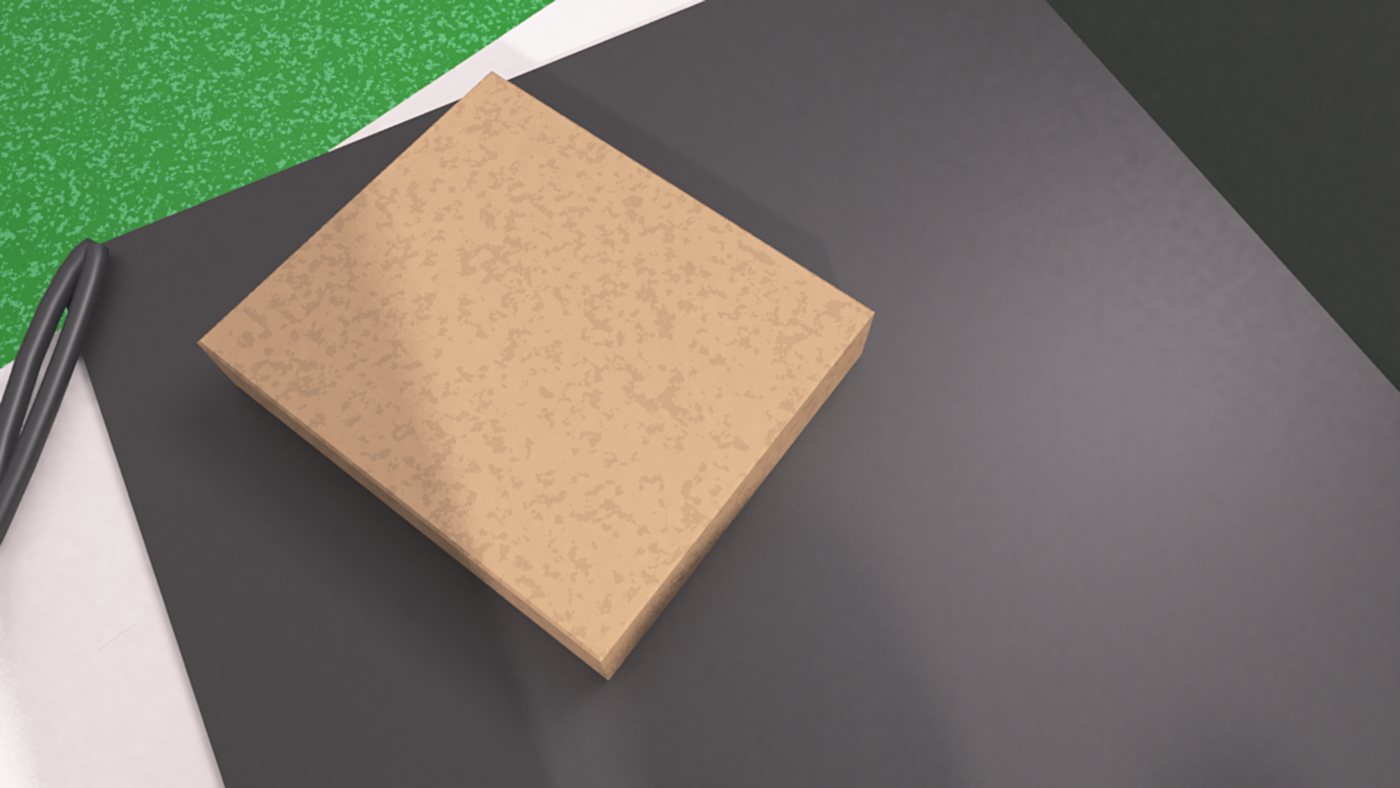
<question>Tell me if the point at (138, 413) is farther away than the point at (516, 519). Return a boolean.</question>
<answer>True</answer>
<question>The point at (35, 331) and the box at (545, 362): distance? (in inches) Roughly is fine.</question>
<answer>6</answer>
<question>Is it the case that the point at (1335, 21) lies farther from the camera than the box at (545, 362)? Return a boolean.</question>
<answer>True</answer>
